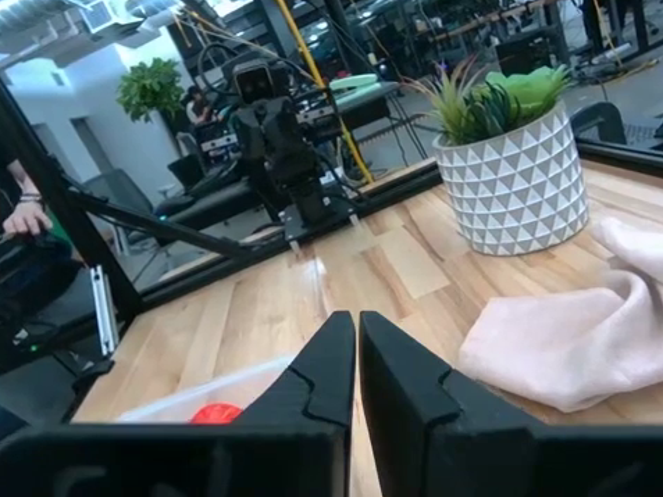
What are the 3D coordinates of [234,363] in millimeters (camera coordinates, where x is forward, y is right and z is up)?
(499, -108, -127)

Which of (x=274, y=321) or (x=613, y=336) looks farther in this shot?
(x=274, y=321)

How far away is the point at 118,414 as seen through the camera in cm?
49.3

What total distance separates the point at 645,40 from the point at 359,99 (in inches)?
174.76

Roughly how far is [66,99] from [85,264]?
400.2 centimetres

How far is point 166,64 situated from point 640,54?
4.328 m

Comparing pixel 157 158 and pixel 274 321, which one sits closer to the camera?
pixel 274 321

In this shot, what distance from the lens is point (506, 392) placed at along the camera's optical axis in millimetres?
310

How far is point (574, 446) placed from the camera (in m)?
0.037

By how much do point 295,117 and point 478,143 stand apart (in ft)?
0.767

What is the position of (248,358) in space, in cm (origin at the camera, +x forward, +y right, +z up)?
(49.8, -9.3, -12.2)

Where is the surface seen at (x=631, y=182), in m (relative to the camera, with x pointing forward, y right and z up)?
(0.516, 0.335, 0.074)

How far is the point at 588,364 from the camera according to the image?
0.273 meters

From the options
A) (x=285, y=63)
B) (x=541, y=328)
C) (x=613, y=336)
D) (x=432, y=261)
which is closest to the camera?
(x=613, y=336)

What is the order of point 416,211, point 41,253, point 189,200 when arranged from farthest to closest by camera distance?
point 189,200
point 41,253
point 416,211

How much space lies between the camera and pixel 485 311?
375 millimetres

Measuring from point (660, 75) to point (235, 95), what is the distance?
3999 mm

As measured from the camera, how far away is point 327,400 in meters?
0.064

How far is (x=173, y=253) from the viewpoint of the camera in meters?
0.840

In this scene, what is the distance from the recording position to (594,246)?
0.431 m

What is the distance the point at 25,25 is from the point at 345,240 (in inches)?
176.62

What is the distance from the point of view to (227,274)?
2.526 feet

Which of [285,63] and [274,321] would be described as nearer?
[274,321]
